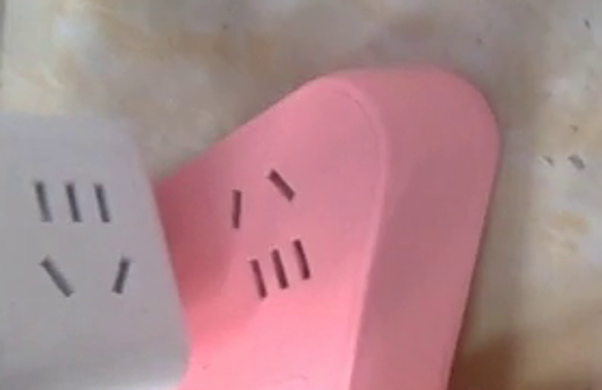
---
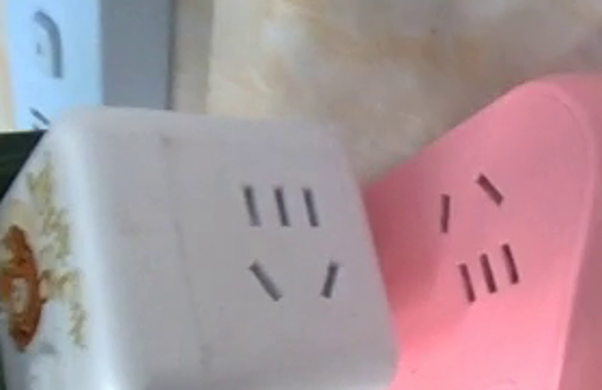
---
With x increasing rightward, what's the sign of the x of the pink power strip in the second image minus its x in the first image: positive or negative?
positive
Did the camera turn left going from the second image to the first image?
no
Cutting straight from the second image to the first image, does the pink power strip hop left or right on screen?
left
